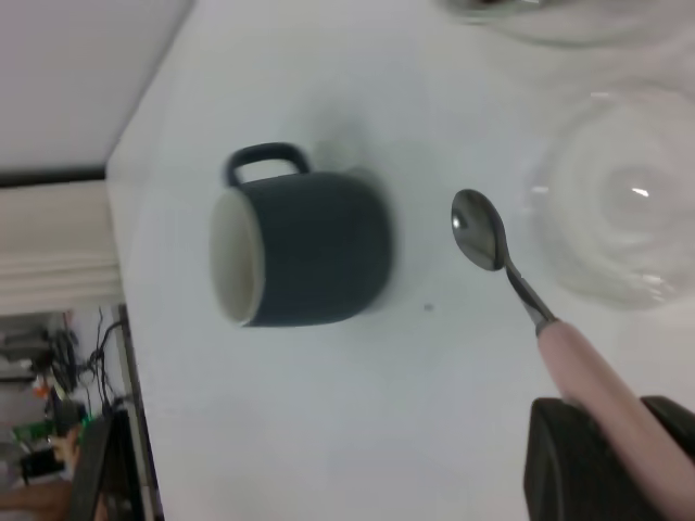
Find the true width of the grey cup. Give it in m.
Answer: 0.109
Find the depth of the lid. Give it in m.
Answer: 0.261
